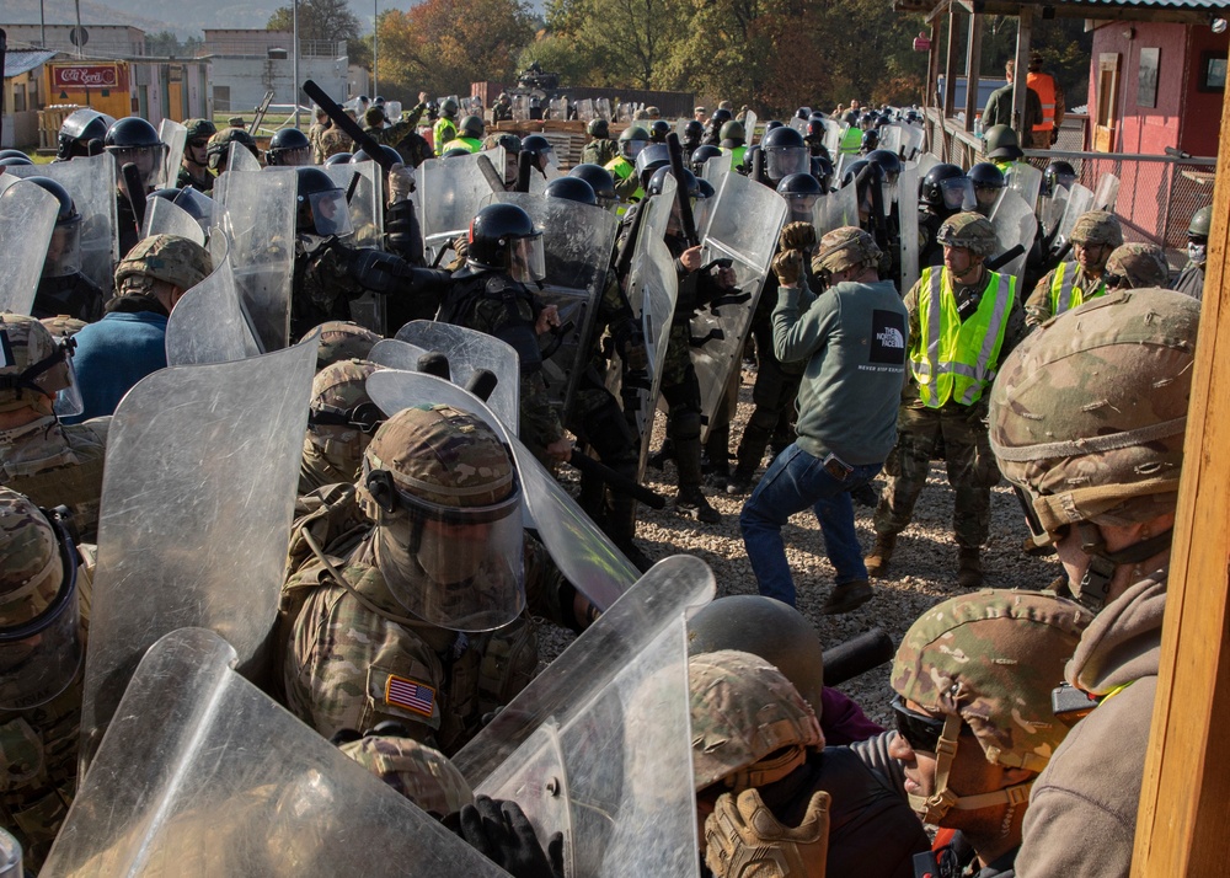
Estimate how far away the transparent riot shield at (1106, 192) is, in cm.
1045.7
